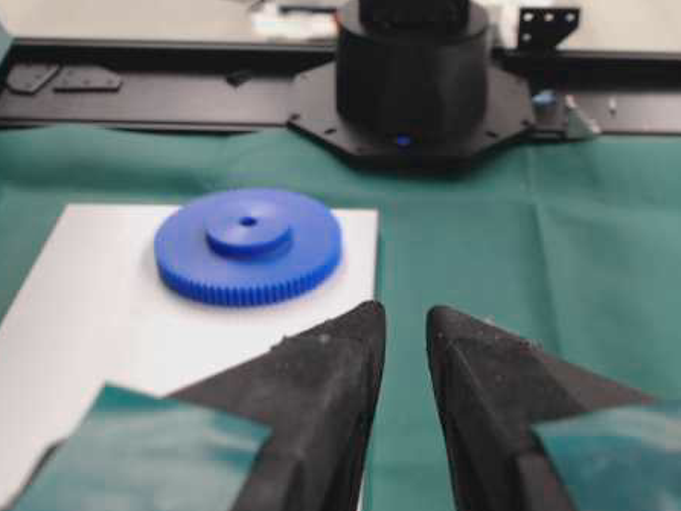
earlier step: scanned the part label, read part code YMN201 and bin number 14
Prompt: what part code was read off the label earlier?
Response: part code YMN201

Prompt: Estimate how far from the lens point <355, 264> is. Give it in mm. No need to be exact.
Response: 561

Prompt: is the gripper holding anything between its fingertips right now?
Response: no, there's nothing between the fingertips.

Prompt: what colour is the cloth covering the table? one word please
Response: green

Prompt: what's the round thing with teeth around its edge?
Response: it's a gear with a raised hub in the middle.

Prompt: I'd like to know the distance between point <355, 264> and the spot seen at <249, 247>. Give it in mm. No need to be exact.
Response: 64

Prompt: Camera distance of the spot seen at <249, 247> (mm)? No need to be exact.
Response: 539

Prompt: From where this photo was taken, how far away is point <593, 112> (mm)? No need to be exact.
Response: 746

